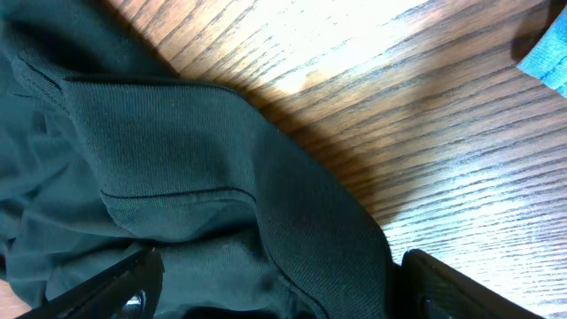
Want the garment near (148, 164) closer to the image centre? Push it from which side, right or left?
left
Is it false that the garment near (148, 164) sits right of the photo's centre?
yes
